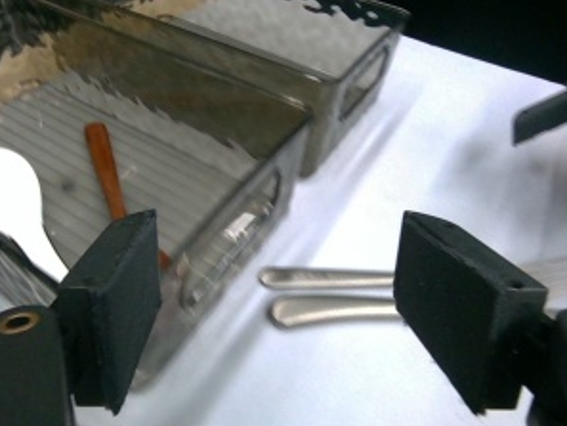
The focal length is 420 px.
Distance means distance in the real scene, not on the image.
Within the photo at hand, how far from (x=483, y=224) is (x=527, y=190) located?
6.1cm

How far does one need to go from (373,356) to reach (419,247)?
0.474 feet

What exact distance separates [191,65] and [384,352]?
197 millimetres

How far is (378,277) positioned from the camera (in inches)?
9.80

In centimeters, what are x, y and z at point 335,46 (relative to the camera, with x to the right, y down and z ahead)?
(4.6, -15.2, 38.5)

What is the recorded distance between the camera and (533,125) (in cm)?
29.1

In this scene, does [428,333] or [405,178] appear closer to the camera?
[428,333]

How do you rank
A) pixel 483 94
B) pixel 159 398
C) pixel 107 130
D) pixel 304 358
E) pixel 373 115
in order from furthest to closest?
pixel 483 94 > pixel 373 115 > pixel 107 130 > pixel 304 358 > pixel 159 398

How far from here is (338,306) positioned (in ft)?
0.758

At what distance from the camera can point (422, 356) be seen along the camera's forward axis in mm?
224

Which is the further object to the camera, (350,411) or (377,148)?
(377,148)

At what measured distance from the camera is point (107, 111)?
0.315 meters

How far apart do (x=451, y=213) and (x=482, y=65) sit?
238 millimetres

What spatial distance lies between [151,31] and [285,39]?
6.37 inches

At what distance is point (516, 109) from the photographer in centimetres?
40.7

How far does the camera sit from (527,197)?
1.063ft

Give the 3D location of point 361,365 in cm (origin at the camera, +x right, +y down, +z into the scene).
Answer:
(3.9, 7.8, 21.5)

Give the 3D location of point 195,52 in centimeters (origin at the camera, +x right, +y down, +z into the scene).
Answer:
(-5.9, -10.7, 27.1)

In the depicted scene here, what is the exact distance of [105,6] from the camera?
28.5 cm

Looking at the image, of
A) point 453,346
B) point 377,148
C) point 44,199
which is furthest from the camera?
point 377,148

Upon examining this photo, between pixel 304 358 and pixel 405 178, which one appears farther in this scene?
pixel 405 178

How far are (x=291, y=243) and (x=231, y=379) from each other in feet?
0.300

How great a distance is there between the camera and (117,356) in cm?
7.0
